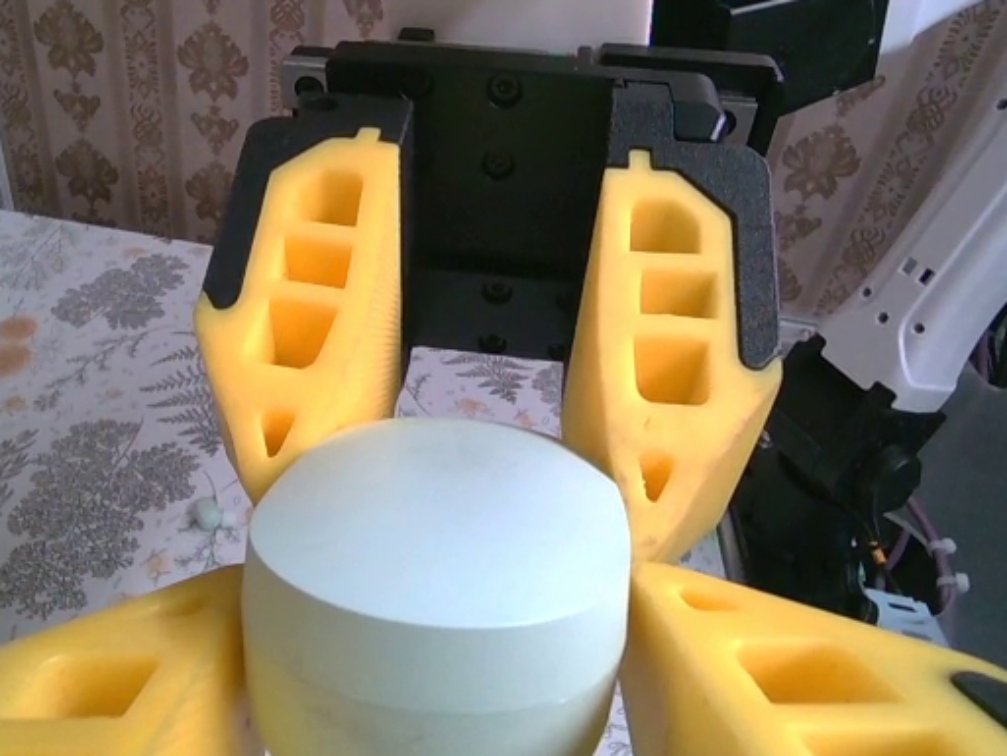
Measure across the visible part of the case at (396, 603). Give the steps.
Physical size ≈ 3.7 cm
Opposite edges: (242, 603), (627, 603)
Size in pixels = 627 − 242 = 385 px
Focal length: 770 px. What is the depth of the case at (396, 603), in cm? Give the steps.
Distance = focal length × physical size / size in pixels = 770 × 3.7 / 385 = 7.4 cm
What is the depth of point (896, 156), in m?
0.669
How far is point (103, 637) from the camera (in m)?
0.072
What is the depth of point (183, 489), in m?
0.492
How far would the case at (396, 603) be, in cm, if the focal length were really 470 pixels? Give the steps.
Distance = focal length × physical size / size in pixels = 470 × 3.7 / 385 = 4.5 cm
